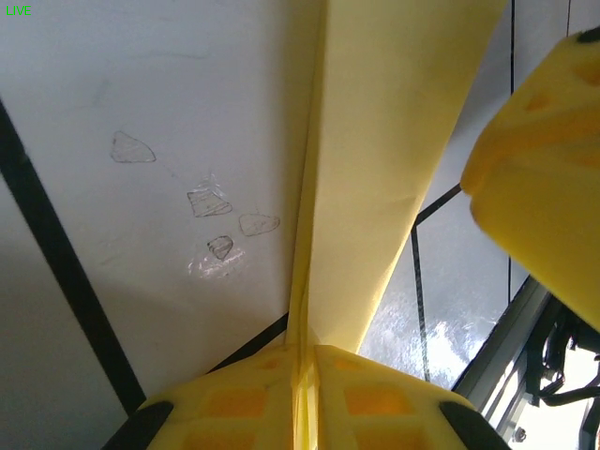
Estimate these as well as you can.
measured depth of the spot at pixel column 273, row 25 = 0.08 metres
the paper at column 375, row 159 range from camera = 0.10 metres
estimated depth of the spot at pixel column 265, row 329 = 0.09 metres
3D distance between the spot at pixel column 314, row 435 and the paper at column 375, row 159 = 0.07 metres
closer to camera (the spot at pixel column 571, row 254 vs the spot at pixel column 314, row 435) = the spot at pixel column 571, row 254
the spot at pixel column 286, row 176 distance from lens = 0.09 metres
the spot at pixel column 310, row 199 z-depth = 0.09 metres
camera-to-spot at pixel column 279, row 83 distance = 0.08 metres
